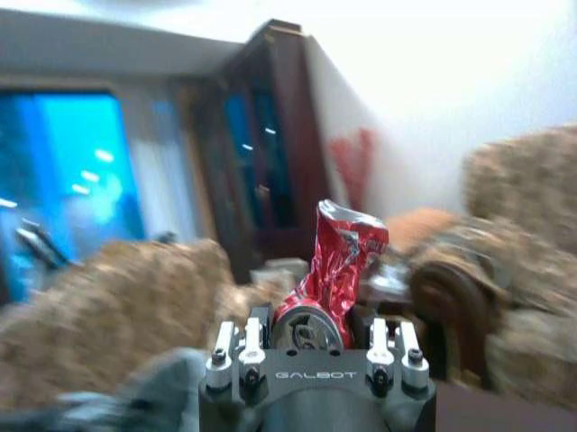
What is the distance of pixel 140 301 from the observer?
131.1 centimetres

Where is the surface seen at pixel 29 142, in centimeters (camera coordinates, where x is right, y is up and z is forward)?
(-250.7, 55.0, 277.8)

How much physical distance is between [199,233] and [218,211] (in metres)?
0.402

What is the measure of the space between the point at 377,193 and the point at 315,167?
566 millimetres

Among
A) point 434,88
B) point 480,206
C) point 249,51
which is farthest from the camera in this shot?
point 249,51

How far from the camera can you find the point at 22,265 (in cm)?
269.5

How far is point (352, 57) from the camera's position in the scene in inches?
93.36

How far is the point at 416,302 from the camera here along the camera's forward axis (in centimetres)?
133.9

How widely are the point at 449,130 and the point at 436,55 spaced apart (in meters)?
0.381

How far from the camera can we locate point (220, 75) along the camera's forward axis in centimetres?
293.5

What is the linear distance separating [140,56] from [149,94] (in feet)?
2.139

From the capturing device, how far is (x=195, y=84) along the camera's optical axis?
3787 millimetres

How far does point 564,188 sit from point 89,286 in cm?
215.3

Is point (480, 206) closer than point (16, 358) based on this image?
No

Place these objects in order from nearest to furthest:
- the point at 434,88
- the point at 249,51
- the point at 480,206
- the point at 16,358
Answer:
the point at 16,358
the point at 480,206
the point at 434,88
the point at 249,51

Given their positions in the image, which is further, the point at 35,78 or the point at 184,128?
the point at 184,128

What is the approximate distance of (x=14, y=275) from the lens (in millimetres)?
2670

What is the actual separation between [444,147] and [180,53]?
253.3cm

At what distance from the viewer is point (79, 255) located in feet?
9.451

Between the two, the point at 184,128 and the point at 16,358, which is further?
the point at 184,128

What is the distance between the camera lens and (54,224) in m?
2.852

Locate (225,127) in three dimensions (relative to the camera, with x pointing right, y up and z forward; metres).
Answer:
(-0.686, 0.722, 3.048)

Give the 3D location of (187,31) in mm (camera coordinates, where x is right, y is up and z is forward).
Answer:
(-952, 1298, 2675)
